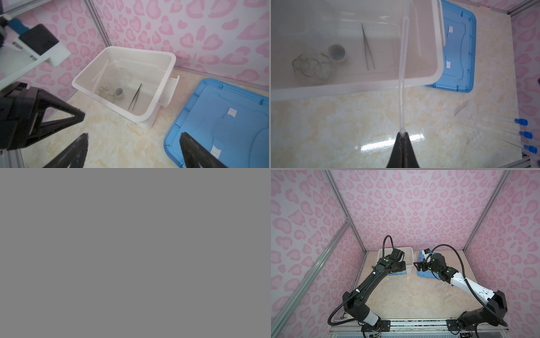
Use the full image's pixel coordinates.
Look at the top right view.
Relative to the camera, the white bin at column 438, row 70 sits at a depth of 17 cm.
Of the surface at column 435, row 67 and the metal tweezers at column 368, row 49, the camera is closer to the surface at column 435, row 67.
The camera sees the small white cup at column 337, row 53 at a depth of 26 cm.
The z-distance from the camera to the surface at column 324, row 133 is 26 cm.
The photo places the surface at column 455, row 78 at a depth of 38 cm.
Measured from the camera, the surface at column 454, row 21 is 40 cm away.
